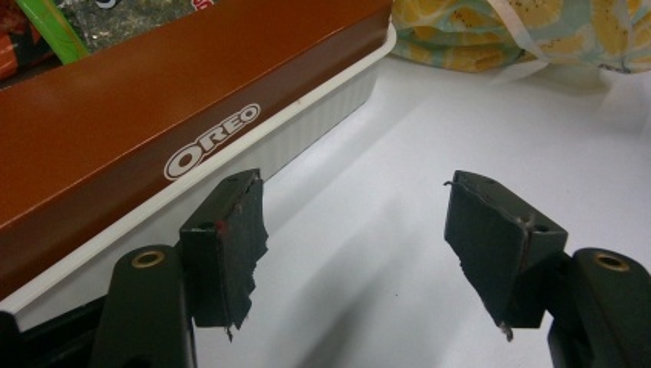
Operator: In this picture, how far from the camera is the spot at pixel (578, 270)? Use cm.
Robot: 6.4 cm
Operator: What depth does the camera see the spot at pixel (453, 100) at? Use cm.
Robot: 20.8 cm
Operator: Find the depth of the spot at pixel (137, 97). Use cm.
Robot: 10.4 cm
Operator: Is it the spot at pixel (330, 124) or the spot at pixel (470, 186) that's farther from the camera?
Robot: the spot at pixel (330, 124)
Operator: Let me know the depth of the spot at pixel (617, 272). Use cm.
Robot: 6.1 cm
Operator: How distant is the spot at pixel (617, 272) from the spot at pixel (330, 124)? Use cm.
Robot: 13.5 cm
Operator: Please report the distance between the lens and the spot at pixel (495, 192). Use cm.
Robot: 8.6 cm
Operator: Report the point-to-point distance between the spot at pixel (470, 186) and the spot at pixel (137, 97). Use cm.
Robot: 10.3 cm
